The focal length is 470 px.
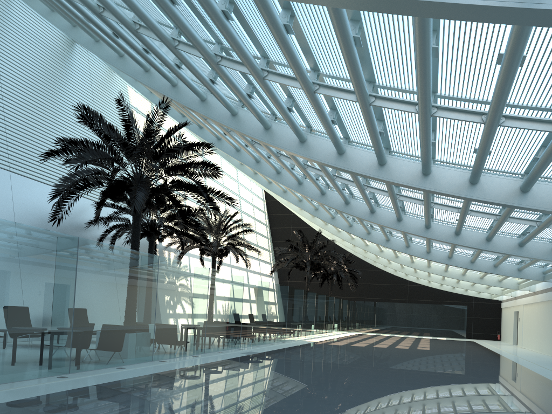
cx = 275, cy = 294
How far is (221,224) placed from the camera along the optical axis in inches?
988

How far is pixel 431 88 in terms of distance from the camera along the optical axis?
20.6ft

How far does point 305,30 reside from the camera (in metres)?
6.48

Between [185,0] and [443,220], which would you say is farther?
[443,220]

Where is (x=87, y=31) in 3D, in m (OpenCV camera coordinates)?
(-4.93, -6.88, 12.29)

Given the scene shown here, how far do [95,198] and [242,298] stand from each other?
8346 mm

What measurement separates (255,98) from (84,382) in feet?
22.8

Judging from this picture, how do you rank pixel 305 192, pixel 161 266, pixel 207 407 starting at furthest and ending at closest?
pixel 305 192 > pixel 161 266 > pixel 207 407

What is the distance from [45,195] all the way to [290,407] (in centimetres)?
1441

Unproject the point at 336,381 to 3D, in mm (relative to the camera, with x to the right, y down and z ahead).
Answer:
(1299, 1891, 10158)

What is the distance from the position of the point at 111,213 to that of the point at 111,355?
10967 millimetres

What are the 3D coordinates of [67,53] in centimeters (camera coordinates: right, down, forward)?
(-891, -1032, 2009)

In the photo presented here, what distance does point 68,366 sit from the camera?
29.5 feet

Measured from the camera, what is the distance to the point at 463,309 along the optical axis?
122 ft

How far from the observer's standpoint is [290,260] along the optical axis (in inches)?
1145

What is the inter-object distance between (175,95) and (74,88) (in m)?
10.9

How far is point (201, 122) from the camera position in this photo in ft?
54.7

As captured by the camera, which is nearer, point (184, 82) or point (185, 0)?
point (185, 0)

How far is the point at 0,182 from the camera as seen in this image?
15498mm

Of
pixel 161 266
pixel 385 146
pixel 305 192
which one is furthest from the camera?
pixel 305 192

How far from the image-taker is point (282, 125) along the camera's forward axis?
1094cm

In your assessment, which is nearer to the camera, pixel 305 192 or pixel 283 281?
pixel 305 192

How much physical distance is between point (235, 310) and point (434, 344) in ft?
50.9
